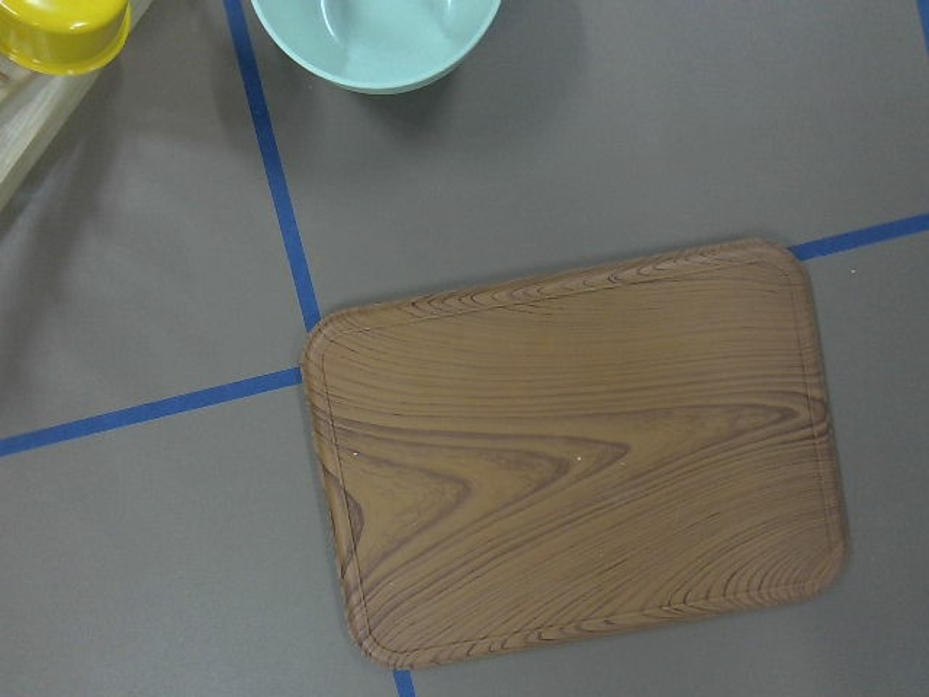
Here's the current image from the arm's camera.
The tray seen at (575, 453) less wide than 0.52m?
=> yep
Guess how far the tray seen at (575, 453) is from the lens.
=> 390mm
